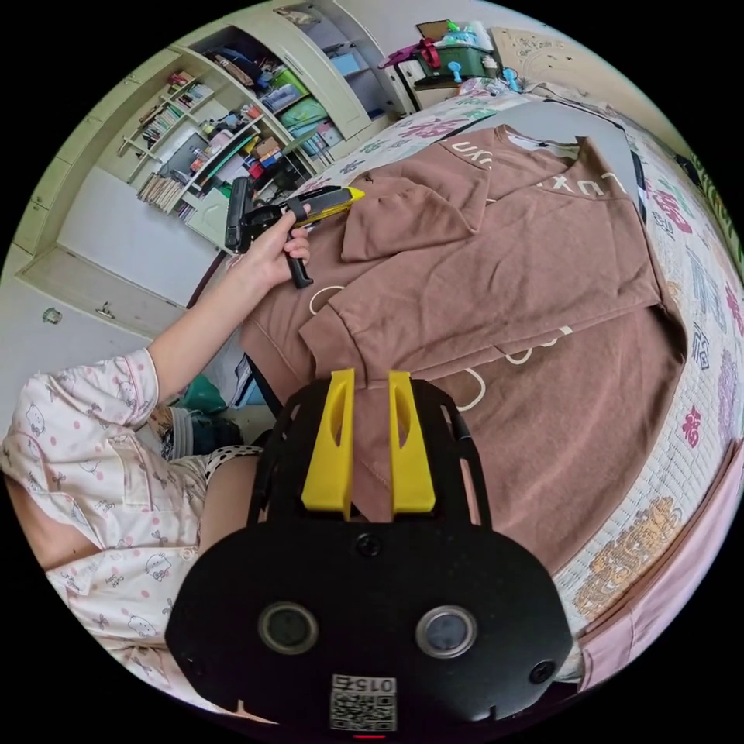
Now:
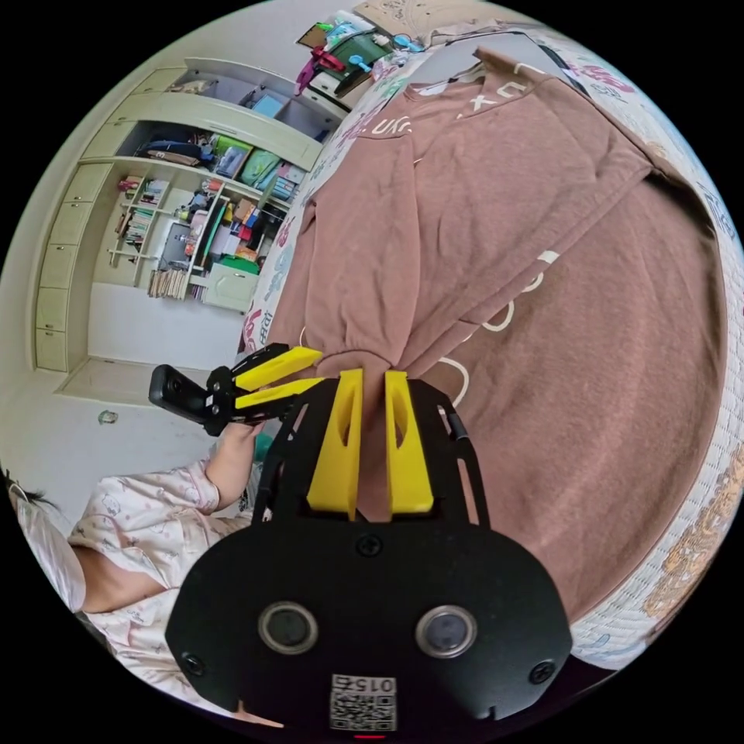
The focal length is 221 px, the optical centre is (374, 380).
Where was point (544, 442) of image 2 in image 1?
[528, 447]
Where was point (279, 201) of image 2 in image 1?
[304, 154]
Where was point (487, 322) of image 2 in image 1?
[509, 355]
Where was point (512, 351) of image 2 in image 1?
[523, 381]
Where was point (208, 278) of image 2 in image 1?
[201, 201]
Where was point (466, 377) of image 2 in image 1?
[483, 389]
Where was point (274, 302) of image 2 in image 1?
hidden
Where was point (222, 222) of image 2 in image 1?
[240, 151]
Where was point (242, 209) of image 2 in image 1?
[266, 147]
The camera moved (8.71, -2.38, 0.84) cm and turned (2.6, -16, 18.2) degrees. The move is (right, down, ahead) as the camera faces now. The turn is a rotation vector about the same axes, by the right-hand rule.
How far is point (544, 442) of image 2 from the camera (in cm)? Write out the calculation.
Match in image 1: (528, 447)
Lens distortion: too large to triangulate
Estimated depth ~ 10.9 cm
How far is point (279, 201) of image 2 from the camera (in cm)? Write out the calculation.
Match in image 1: (304, 154)
Lens distortion: too large to triangulate
Estimated depth ~ 169.2 cm
